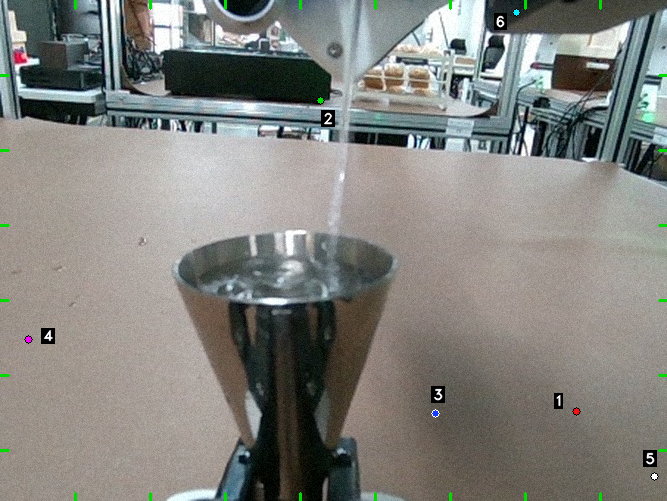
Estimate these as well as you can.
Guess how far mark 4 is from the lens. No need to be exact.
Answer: Its depth is about 36 centimetres.
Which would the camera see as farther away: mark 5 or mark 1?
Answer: Mark 1 is the farther one.
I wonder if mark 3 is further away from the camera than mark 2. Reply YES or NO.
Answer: NO
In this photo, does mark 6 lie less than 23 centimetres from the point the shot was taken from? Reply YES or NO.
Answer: YES
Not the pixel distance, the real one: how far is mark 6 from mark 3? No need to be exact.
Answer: Roughly 22 centimetres in a straight line.
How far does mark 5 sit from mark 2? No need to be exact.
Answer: Estimated: 157 centimetres.
